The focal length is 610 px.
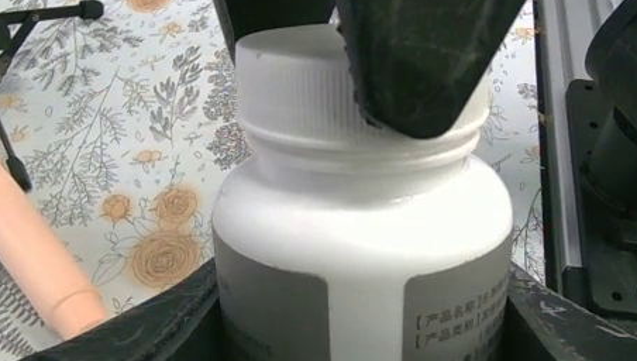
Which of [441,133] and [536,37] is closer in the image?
[441,133]

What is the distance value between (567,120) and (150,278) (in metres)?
0.313

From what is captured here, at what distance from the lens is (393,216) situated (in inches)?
3.19

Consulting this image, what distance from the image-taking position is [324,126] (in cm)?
7.9

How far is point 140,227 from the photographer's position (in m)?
0.401

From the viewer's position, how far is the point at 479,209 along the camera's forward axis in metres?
0.086

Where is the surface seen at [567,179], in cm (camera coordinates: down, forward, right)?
(0.0, 40.5, 17.2)

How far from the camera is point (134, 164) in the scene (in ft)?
1.427

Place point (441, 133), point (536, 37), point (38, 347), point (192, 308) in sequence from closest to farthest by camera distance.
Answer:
point (441, 133) < point (192, 308) < point (38, 347) < point (536, 37)

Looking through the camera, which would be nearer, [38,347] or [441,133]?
[441,133]

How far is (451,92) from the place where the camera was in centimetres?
7.2

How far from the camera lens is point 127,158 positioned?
0.439m

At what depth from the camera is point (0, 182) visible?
0.390 m

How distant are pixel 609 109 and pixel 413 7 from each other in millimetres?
427

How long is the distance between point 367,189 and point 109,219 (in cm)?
35.6

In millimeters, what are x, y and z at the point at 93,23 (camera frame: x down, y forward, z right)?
(-135, 539, -192)

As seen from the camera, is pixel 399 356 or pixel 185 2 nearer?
pixel 399 356

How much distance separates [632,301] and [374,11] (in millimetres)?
340

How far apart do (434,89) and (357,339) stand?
0.036 metres

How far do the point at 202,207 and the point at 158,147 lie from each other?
0.066m

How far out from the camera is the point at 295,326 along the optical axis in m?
0.086

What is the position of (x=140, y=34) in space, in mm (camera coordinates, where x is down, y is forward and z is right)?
(-123, 526, -149)

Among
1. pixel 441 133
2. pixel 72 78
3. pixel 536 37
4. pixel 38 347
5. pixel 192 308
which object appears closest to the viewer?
pixel 441 133
